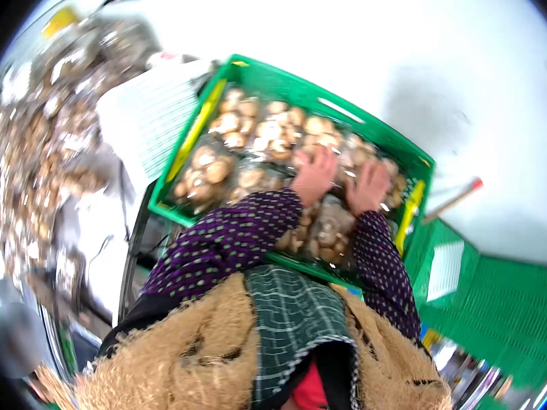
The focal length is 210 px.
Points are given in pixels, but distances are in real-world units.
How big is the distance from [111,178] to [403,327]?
0.743 metres

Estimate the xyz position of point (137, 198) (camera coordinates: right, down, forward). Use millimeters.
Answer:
(-339, -17, 445)

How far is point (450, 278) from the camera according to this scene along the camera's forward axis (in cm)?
119.9

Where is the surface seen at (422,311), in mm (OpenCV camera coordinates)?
(1079, 778, 1103)

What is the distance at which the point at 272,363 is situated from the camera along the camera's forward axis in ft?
0.484

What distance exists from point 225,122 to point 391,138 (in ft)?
1.397

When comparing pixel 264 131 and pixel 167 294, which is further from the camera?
pixel 264 131

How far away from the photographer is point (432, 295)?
1238 mm

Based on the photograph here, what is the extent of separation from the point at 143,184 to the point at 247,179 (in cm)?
26.2

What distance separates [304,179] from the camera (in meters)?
0.440

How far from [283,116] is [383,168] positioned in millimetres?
295

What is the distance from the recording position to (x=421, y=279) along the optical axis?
0.747m

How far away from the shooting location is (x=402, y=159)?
0.507 metres

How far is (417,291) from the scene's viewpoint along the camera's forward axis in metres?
0.737

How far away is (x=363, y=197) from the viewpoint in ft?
1.588

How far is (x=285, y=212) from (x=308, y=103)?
29.9 centimetres

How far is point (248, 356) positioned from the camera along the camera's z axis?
12.4 centimetres

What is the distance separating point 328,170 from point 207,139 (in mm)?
290

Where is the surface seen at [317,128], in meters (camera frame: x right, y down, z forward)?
(0.108, -0.192, 0.492)

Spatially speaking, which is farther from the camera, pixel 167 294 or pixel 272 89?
pixel 272 89
